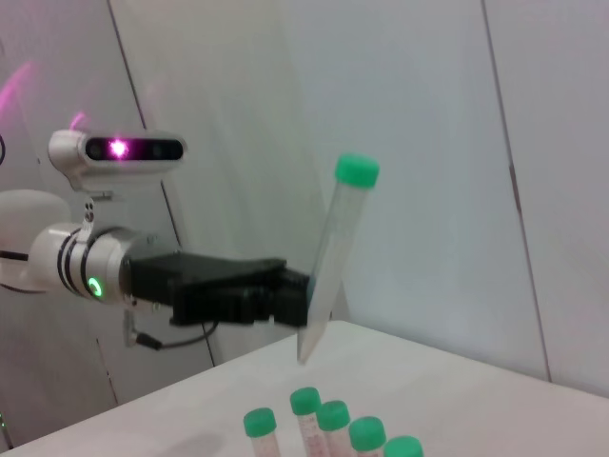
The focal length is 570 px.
In this photo, of the point at (330,131) and the point at (306,170), the one closer to the camera is the point at (330,131).
The point at (218,109) has a depth from the camera of 135 cm.
The difference in camera distance, the point at (150,193) minus the point at (268,135), is 59 cm.
Given the point at (311,191) and the point at (354,91), the farther one from the lens is the point at (311,191).
